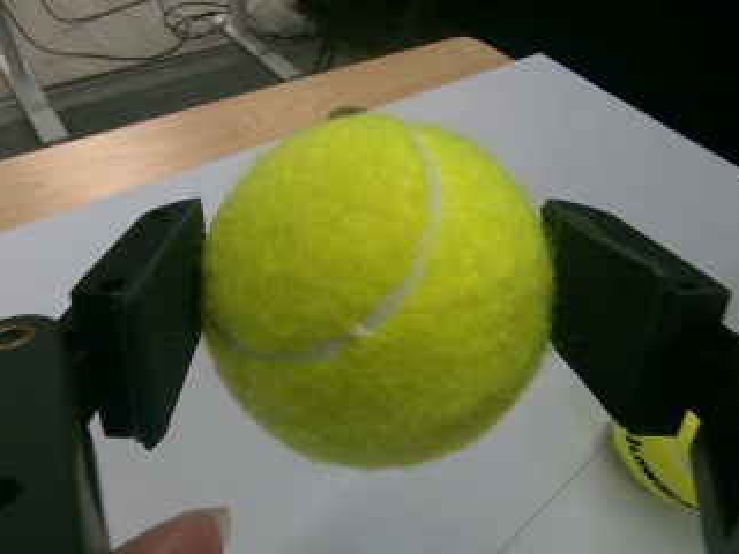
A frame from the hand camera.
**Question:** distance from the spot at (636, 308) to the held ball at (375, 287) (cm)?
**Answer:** 4.3 cm

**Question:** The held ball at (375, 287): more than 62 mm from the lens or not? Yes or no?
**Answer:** Yes

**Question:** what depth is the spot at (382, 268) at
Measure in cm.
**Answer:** 7.9 cm

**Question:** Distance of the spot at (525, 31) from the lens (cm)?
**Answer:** 127.3 cm

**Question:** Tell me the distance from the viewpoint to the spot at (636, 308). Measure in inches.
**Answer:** 3.3 in

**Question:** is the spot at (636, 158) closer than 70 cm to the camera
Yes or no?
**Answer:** Yes

